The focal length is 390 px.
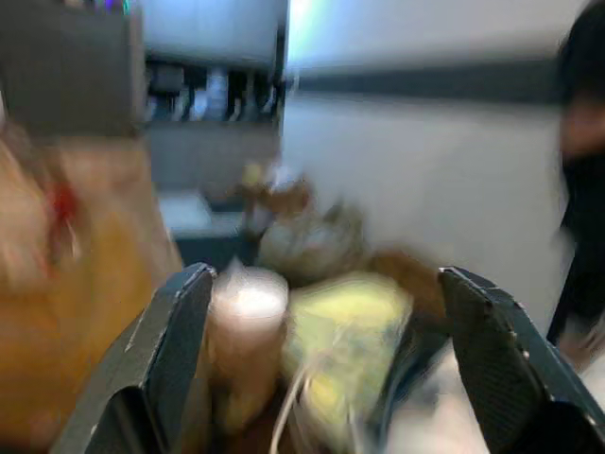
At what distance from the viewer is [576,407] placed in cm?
6.3

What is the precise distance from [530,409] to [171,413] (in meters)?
0.067

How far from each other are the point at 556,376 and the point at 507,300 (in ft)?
0.066

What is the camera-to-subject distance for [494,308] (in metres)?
0.082

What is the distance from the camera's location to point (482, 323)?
8.5 cm

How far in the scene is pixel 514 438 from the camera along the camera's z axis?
7.2 centimetres

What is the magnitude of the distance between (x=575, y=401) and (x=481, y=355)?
0.078 ft

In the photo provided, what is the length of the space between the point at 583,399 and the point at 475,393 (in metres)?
0.028

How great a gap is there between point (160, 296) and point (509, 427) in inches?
2.99

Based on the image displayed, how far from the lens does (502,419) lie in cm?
7.7

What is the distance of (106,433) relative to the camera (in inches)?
2.36

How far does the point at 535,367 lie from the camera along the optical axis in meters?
0.069

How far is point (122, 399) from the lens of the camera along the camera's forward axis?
0.064 metres

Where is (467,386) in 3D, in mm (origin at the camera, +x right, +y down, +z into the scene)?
(40, 40, 95)

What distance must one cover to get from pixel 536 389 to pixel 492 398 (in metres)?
0.016

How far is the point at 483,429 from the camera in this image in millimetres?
83

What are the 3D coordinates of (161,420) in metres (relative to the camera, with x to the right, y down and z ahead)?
(-0.026, 0.036, 0.071)

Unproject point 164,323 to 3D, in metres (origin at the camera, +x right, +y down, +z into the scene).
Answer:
(-0.028, 0.020, 0.077)
